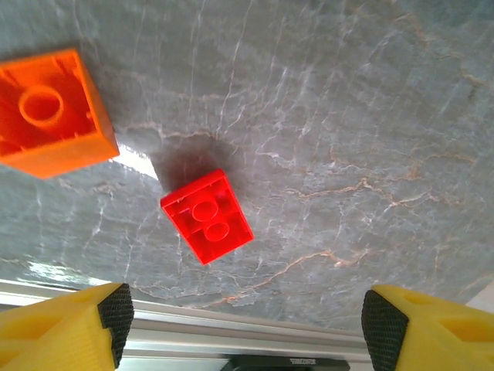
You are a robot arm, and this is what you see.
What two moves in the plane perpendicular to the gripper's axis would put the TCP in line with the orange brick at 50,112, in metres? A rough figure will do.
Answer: left 0.07 m / up 0.05 m
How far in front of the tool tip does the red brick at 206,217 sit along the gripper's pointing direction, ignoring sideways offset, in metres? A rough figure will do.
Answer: 0.06 m
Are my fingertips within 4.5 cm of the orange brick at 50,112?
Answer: no
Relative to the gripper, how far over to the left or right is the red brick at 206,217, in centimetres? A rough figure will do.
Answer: left 2 cm
